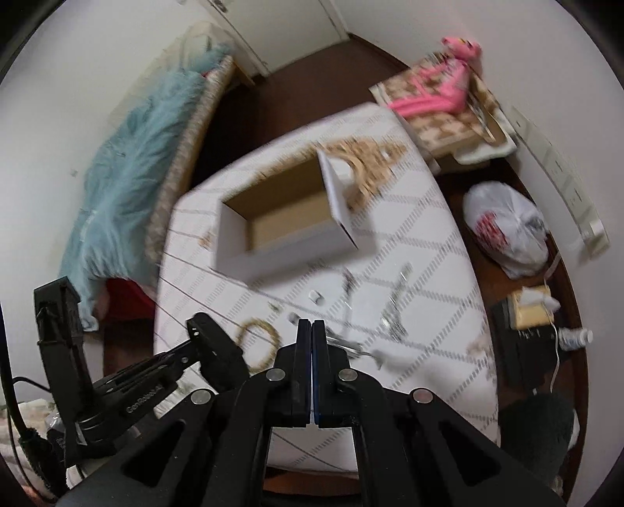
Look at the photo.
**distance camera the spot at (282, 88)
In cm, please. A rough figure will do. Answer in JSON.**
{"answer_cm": 150}

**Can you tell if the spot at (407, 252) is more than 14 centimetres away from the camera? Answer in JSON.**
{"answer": true}

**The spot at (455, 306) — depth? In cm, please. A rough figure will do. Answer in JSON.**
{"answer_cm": 22}

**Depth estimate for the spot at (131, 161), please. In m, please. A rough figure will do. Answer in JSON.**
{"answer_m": 0.67}

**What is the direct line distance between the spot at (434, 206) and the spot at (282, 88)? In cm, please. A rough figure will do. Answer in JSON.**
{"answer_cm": 183}

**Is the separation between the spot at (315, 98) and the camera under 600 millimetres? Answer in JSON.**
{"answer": false}

